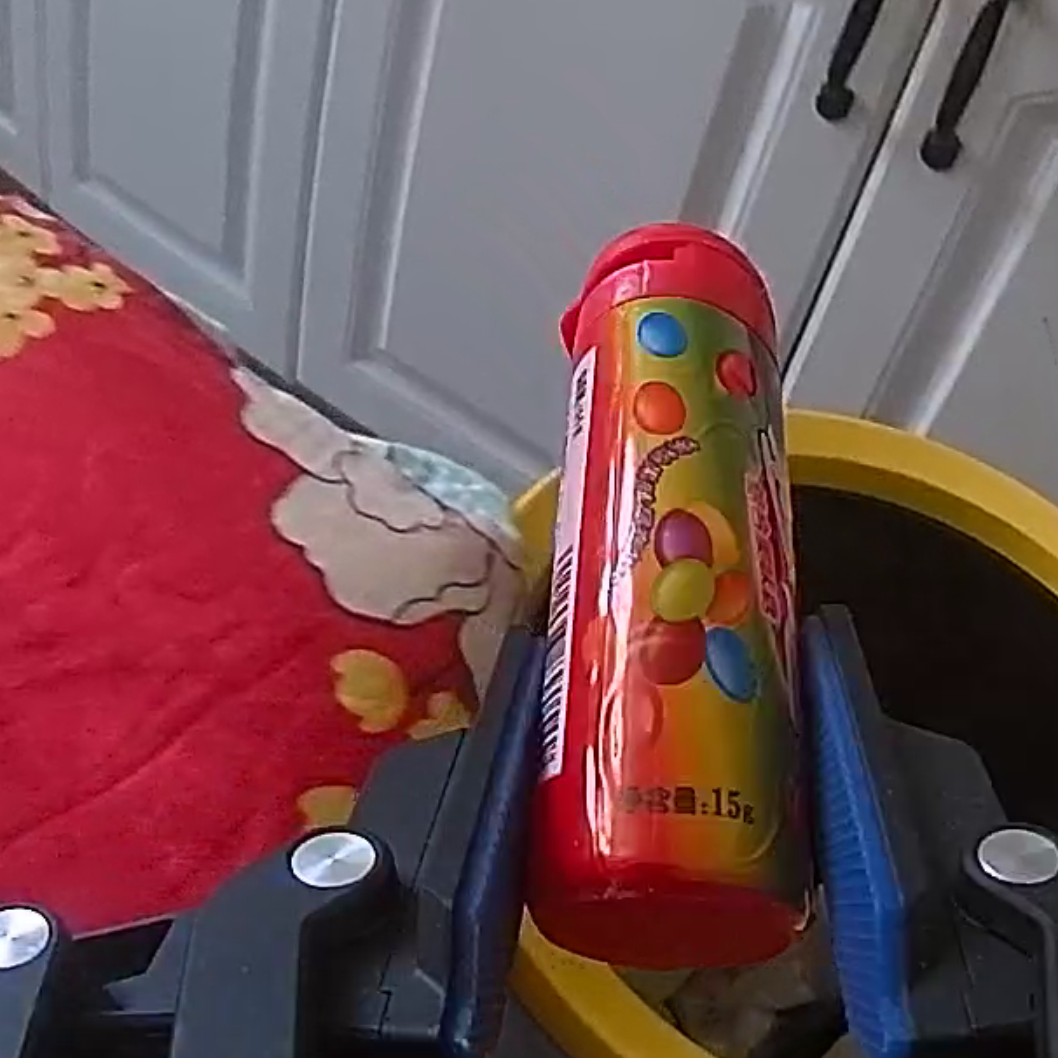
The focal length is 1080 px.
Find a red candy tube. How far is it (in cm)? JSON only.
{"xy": [667, 849], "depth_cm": 9.0}
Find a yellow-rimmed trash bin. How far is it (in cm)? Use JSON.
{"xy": [997, 636], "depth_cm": 40.6}
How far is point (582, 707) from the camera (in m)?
0.100
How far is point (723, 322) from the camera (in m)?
0.134
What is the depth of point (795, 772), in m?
0.101
